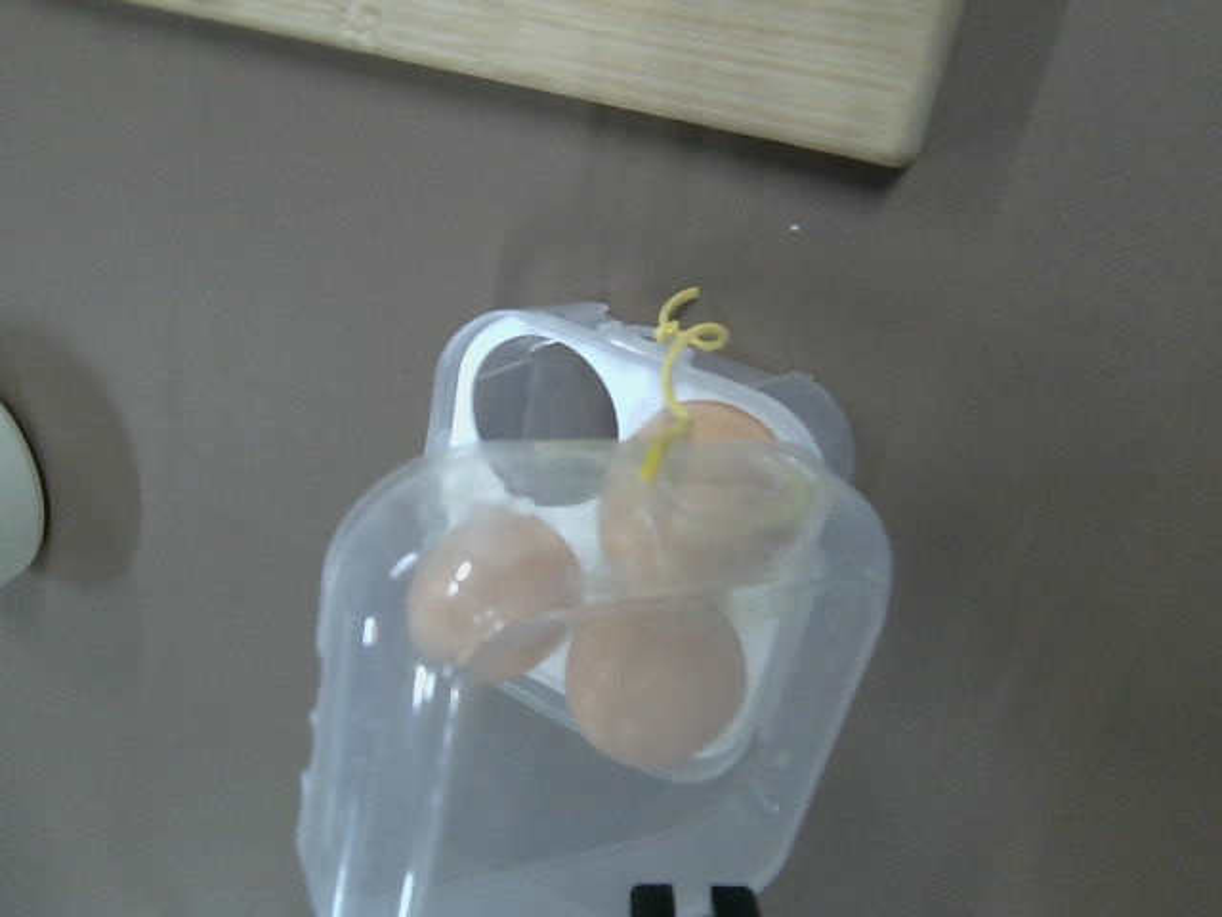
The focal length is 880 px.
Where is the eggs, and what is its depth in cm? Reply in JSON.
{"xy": [655, 679], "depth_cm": 19.6}
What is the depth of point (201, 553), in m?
0.350
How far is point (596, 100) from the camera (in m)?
0.208
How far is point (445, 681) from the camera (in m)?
0.212
